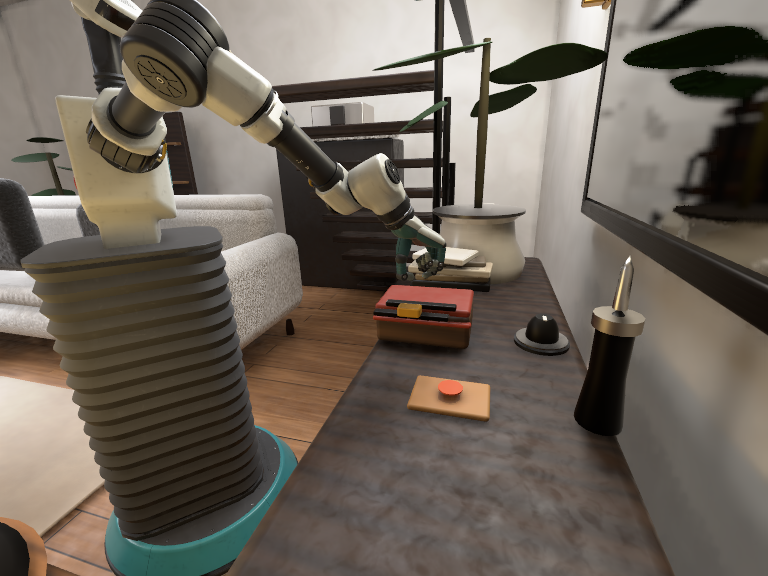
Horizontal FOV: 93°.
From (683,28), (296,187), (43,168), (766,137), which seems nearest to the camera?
(766,137)

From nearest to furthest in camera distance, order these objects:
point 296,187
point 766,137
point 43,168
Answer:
point 766,137 < point 296,187 < point 43,168

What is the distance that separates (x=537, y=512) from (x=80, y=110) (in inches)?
40.57

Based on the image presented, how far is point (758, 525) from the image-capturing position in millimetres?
512

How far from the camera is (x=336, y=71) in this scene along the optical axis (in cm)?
334.5

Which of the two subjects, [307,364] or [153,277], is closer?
[153,277]

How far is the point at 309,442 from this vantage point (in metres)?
1.621

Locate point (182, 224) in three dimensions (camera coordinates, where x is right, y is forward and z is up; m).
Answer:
(-1.347, 2.431, 0.424)

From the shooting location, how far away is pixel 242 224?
7.543 ft

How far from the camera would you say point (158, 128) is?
0.652 m

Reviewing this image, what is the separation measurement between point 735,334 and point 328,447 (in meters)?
0.673

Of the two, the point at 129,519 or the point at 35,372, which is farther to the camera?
the point at 35,372

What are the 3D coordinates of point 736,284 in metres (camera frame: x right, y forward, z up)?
(0.498, 0.514, 0.005)

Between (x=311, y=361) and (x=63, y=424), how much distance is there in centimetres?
122.8

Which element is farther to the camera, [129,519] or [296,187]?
[296,187]

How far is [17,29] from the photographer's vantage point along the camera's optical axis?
416.1cm

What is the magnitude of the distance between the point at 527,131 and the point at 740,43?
2788mm

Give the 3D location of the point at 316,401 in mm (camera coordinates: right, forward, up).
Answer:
(-352, 1897, -592)

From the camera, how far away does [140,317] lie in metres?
0.811

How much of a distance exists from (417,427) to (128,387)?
0.694 metres

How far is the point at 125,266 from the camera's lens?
0.769 metres

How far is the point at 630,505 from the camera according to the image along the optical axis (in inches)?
17.83

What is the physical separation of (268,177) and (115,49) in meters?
3.262
